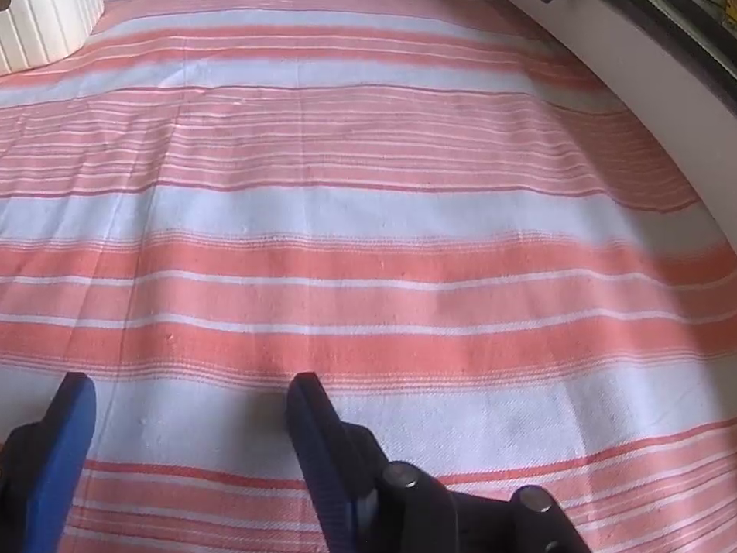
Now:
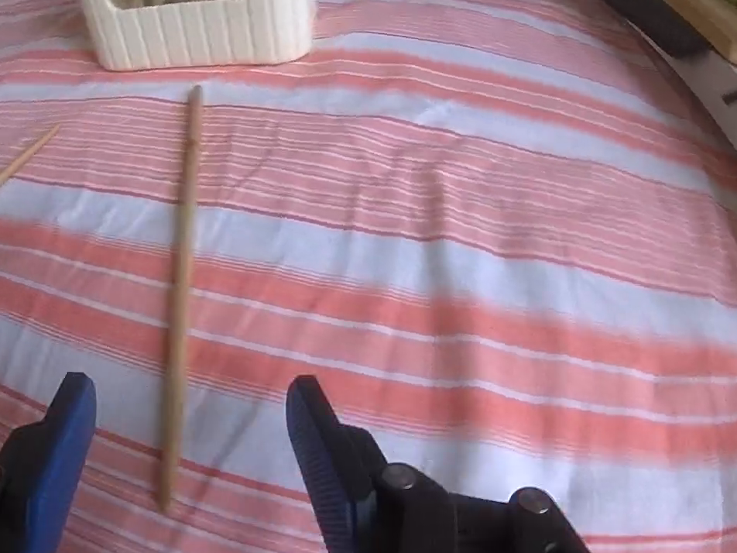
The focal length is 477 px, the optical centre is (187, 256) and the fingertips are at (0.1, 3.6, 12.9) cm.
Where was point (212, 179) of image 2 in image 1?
out of view
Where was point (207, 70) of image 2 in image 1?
out of view
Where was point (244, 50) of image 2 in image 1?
[17, 57]
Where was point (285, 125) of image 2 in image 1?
[35, 116]
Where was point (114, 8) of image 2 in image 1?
out of view
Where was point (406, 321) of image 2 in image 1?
[105, 268]
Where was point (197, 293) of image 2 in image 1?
out of view
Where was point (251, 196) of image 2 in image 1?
out of view
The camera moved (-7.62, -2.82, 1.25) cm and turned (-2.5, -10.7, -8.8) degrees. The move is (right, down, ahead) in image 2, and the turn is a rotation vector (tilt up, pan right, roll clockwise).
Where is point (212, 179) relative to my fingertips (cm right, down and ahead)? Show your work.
In image 1: out of view, so can't triangulate
Depth by eye ~ 22.5 cm
Right of the camera = (x - centre x) * depth / focal length = (212 - 187) * 22.5 / 477 = 1.2 cm
Down from the camera = (y - centre y) * depth / focal length = (179 - 256) * 22.5 / 477 = -3.6 cm
From the fingertips = (right, down, depth) - fingertips = (1.2, -3.6, 22.5) - (0.1, 3.6, 12.9) = (1.1, -7.2, 9.6) cm
Between the fingers? no
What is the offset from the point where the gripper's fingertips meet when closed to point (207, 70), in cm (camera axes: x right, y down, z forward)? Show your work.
In image 1: out of view, so can't triangulate
Depth by eye ~ 30.6 cm
Right of the camera ~ 1.4 cm
Down from the camera ~ -12.6 cm
From the fingertips = (right, down, depth) - fingertips = (1.4, -12.6, 30.6) - (0.1, 3.6, 12.9) = (1.3, -16.2, 17.7) cm
Between the fingers? no
